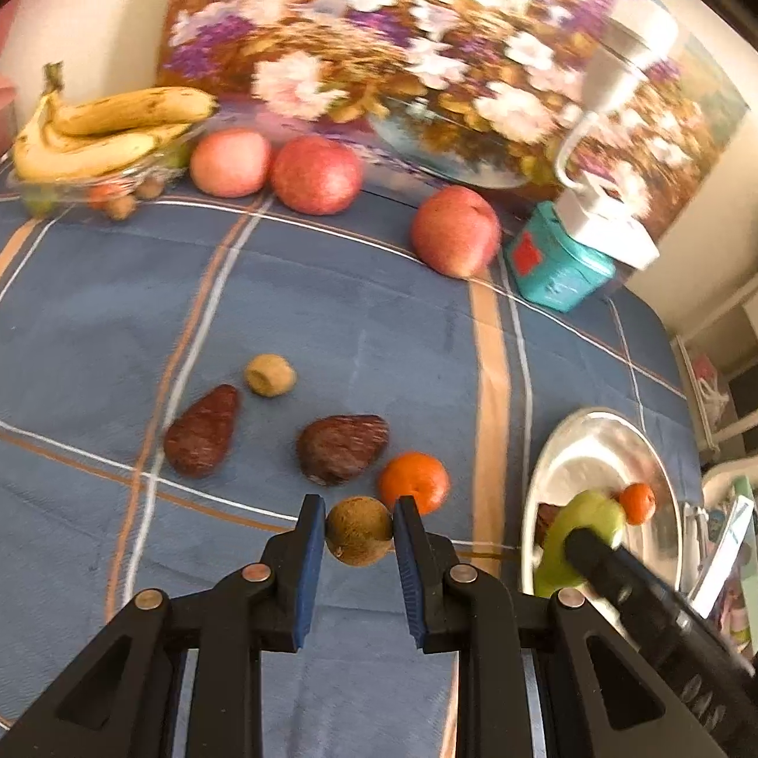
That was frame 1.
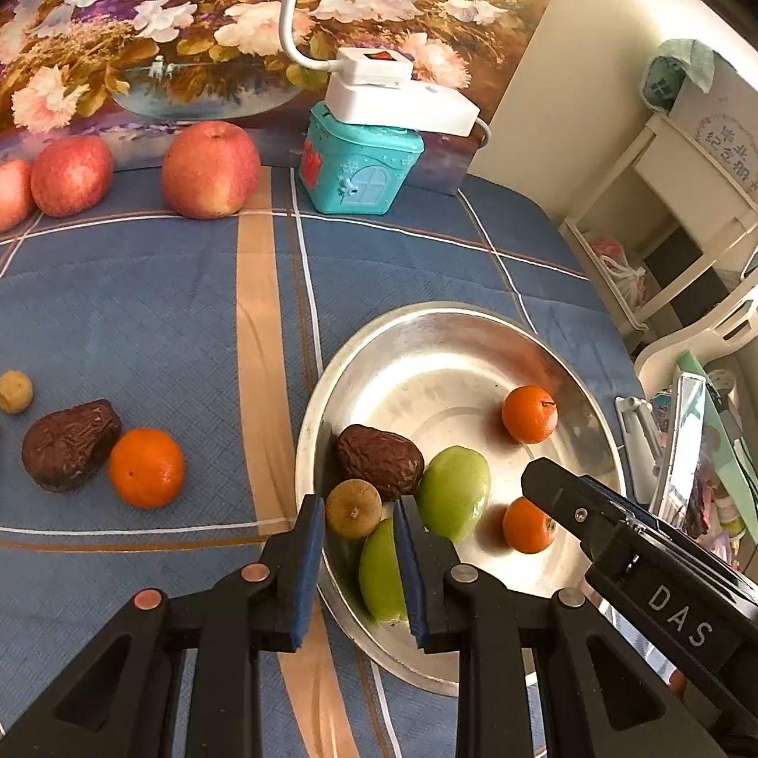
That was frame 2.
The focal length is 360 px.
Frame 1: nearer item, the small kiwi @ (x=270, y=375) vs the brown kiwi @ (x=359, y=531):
brown kiwi
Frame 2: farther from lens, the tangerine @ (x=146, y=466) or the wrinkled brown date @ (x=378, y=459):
wrinkled brown date
